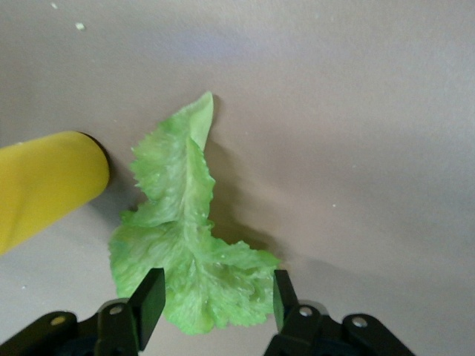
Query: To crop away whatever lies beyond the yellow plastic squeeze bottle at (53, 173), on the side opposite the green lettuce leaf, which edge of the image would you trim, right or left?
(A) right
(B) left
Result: (B)
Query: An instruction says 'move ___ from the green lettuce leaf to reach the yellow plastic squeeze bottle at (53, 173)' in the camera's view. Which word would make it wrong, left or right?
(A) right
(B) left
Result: (A)
